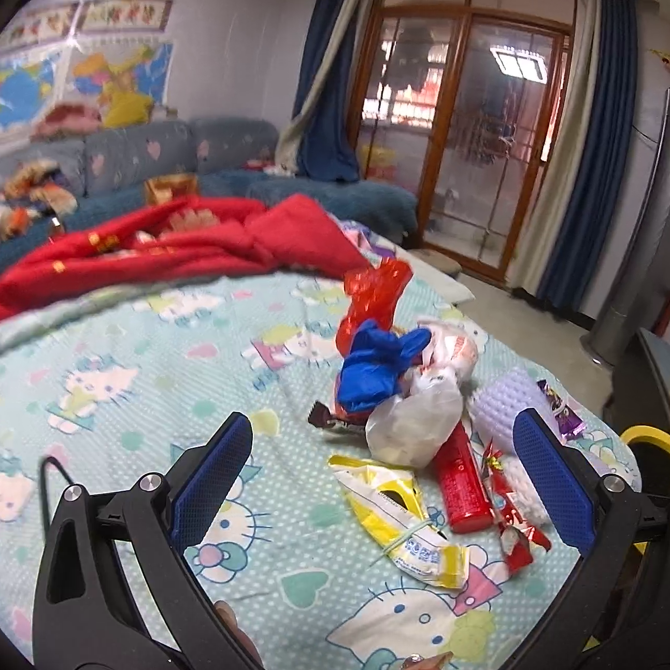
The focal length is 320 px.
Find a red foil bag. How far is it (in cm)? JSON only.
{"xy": [379, 300], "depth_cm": 26.5}
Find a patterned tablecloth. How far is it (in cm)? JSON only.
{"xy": [119, 414], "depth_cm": 20.7}
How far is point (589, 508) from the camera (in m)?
0.06
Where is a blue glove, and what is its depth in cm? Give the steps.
Location: (379, 362)
Edge pixels: (349, 413), (395, 333)
Size in pixels = sqrt((395 - 349)^2 + (413 - 333)^2) = 92 px
Physical size: about 6.8 cm
Distance = focal length * physical size / size in pixels = 320 * 6.8 / 92 = 23.7 cm
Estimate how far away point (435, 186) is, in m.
2.30
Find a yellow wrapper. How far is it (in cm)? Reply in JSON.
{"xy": [404, 517], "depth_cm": 17.3}
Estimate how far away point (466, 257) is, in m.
2.40
